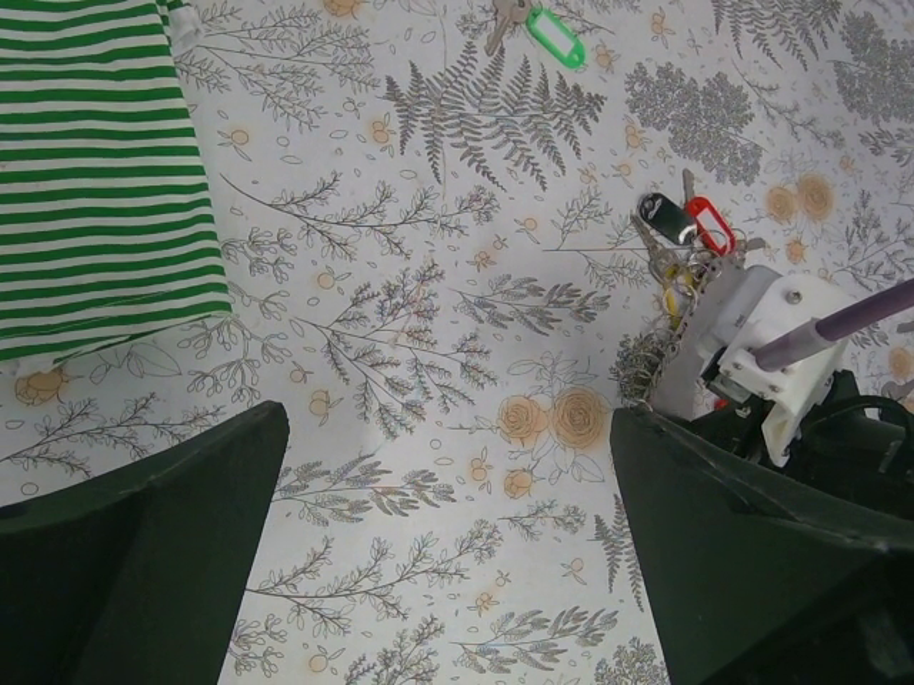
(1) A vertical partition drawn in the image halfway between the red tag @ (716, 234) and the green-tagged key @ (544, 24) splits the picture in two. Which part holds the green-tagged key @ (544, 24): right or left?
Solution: Left.
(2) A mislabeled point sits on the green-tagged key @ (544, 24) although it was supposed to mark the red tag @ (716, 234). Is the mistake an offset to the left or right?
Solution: Left.
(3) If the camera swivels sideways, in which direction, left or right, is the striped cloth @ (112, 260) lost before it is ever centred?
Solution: Right.
